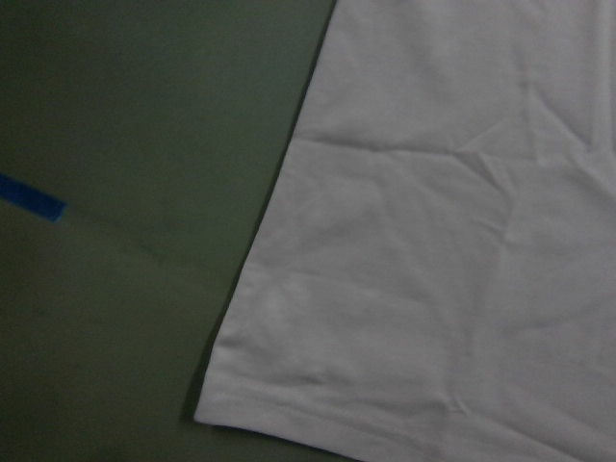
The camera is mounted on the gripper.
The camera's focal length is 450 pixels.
The photo places pixel (x=155, y=328) at a depth of 0.198 m.
Pixel (x=87, y=238) appears at a camera distance of 0.195 m.
The straight-line distance between pixel (x=220, y=42) and pixel (x=527, y=106) is 0.139 m.
Measured from the camera, pixel (x=53, y=385) is 0.197 m away.
The camera sees pixel (x=220, y=42) at a depth of 0.195 m.
